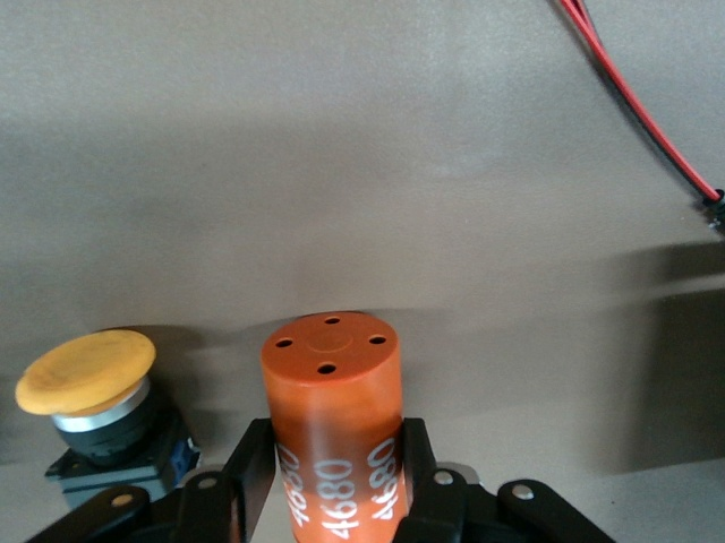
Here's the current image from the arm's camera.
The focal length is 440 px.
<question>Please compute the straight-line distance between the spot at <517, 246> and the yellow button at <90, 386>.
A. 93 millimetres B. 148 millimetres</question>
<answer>B.</answer>
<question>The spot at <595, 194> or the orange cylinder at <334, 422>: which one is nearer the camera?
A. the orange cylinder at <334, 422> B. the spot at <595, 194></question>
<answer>A.</answer>
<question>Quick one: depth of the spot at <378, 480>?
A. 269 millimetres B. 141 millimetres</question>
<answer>B.</answer>
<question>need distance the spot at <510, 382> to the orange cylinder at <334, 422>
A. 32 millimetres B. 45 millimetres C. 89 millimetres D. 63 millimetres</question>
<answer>C.</answer>
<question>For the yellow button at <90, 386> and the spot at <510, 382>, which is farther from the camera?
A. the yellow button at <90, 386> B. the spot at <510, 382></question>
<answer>B.</answer>
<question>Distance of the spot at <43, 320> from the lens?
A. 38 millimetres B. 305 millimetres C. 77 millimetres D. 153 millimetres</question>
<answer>D.</answer>
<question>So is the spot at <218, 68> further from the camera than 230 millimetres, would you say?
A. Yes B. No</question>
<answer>B.</answer>
